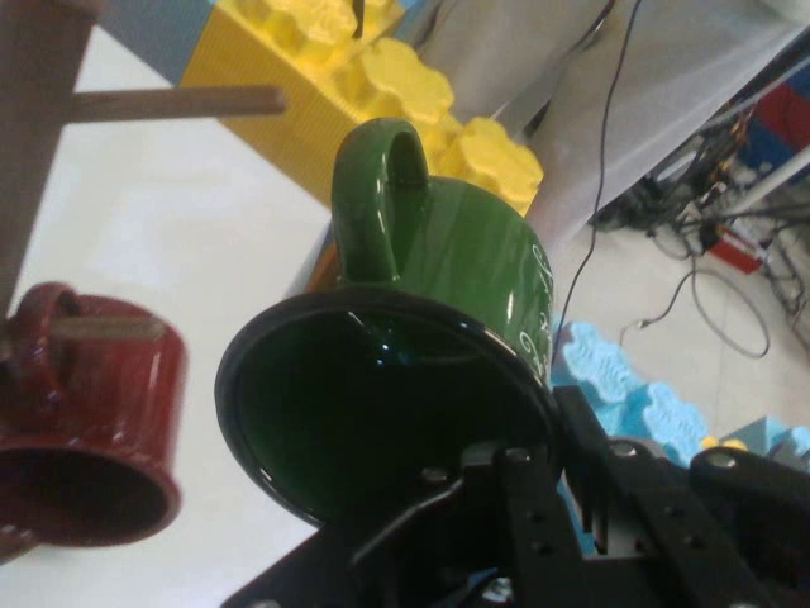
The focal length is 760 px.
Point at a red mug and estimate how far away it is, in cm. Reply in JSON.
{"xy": [90, 418], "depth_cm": 31.8}
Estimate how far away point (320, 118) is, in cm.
88.1
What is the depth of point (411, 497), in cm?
13.2
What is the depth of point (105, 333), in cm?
31.3
